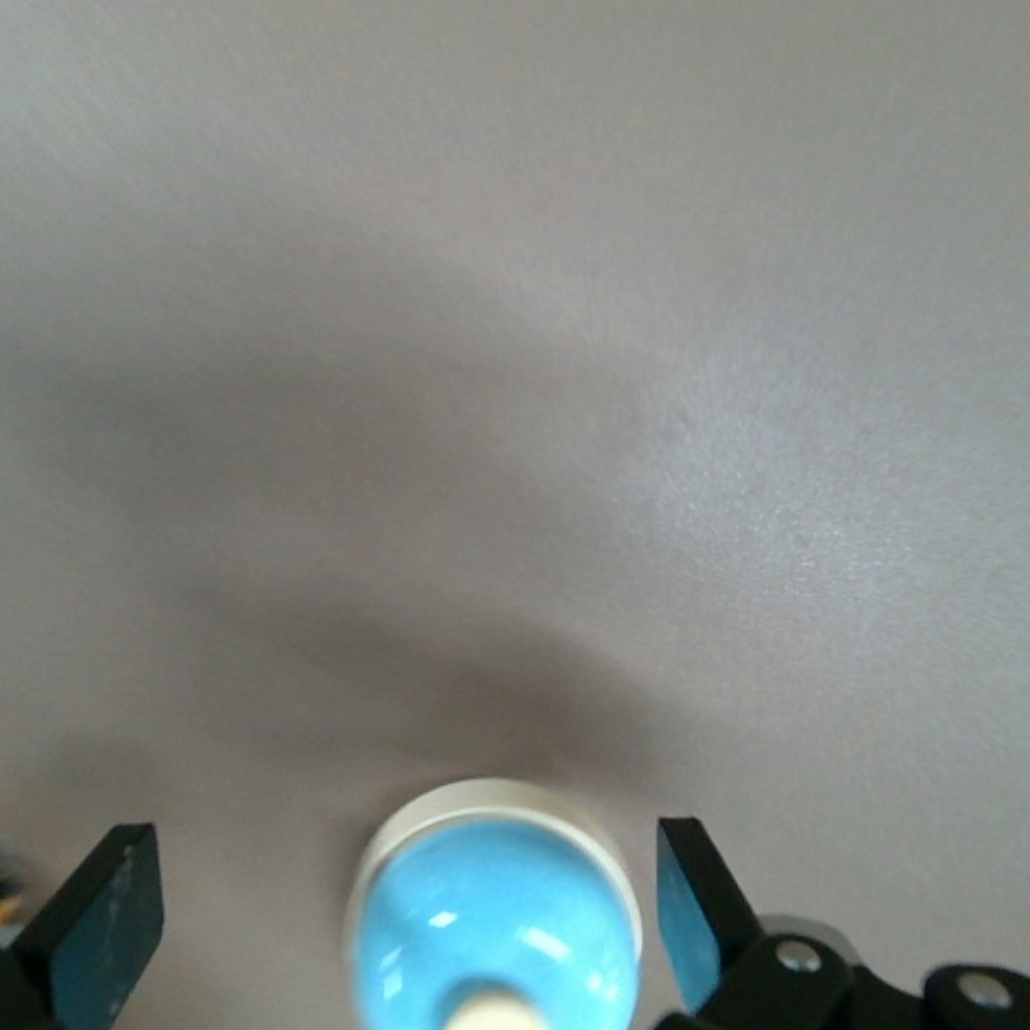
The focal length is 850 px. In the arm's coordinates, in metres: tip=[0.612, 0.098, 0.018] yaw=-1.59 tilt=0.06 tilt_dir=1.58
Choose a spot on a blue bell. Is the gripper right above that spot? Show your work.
Blue bell: pixel (498, 917)
Spot straight below the gripper: (416, 800)
Gap right in the picture ≈ 0.018 m
Gap up in the picture ≈ -0.012 m
Picture right, in the arm's axes = (cos(yaw), sin(yaw)) = (cos(-1.59), sin(-1.59)) = (-0.019, -1.000)
Picture up, in the arm's axes = (-sin(yaw), cos(yaw)) = (1.000, -0.019)
Move = gap right · picture right + gap up · picture up = 0.018 · (-0.019, -1.000) + (-0.012) · (1.000, -0.019) = (-0.012, -0.018) m
Goal = tip + move = (0.612, 0.098) + (-0.012, -0.018) = (0.600, 0.080) m
Length of the move = √((-0.012)² + (-0.018)²) = 0.022 m
Lined up (within 0.02 m)? 0.022 ≥ 0.02, so no
